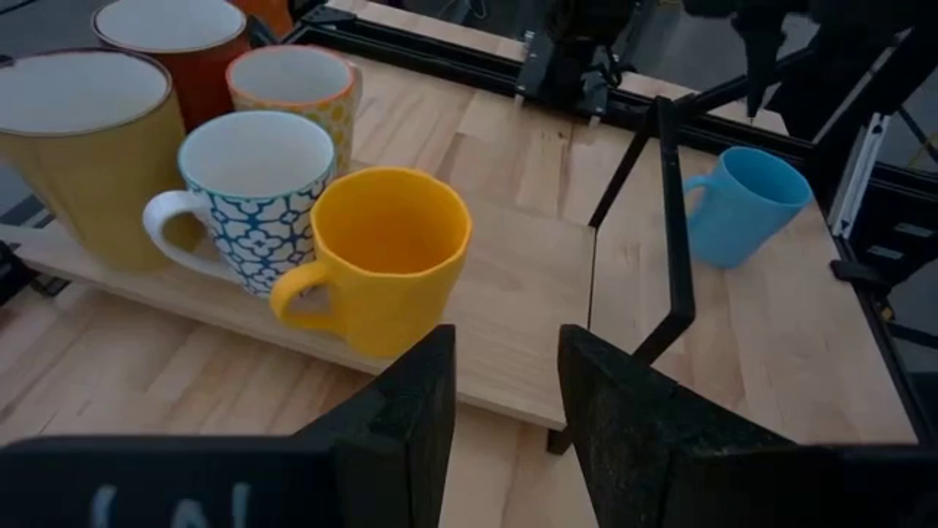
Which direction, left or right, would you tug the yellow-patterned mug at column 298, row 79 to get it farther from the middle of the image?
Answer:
left
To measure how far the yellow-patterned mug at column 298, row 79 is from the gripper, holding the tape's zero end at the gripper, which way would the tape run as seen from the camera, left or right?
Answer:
left
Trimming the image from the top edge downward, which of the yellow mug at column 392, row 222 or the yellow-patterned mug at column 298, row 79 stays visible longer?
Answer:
the yellow mug
